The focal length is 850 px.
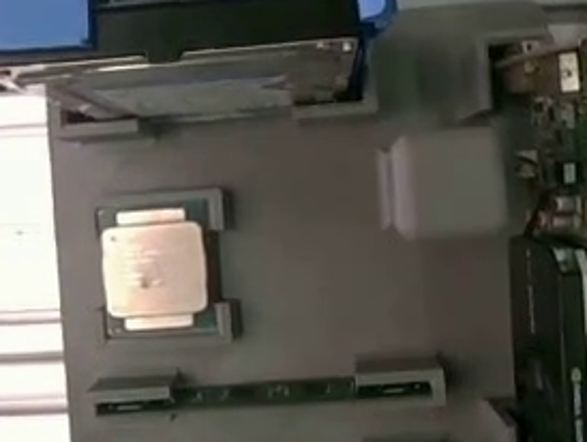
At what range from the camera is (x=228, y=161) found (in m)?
0.36

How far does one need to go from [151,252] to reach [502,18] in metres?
0.18

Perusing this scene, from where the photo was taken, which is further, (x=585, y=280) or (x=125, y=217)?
(x=125, y=217)

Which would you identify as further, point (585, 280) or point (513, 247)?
point (513, 247)

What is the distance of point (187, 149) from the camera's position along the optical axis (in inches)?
14.17

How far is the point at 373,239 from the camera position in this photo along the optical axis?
359 mm

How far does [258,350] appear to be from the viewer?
14.25 inches

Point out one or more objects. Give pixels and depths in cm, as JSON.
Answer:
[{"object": "dark card", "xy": [555, 378], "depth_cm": 29.4}, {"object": "silver processor", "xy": [161, 269], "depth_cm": 34.9}]

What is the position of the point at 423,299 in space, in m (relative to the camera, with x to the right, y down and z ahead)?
(0.054, 0.033, 0.359)

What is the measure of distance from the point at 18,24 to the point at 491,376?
0.24 metres

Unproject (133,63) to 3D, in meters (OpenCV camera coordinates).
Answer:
(-0.042, -0.041, 0.218)

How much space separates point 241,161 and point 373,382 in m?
0.11

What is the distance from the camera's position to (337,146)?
358 millimetres

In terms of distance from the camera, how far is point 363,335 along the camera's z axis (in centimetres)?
36.0

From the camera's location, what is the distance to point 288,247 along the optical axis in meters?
0.36

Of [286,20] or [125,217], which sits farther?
[125,217]

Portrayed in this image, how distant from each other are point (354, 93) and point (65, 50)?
132mm

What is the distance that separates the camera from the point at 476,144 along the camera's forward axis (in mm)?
222
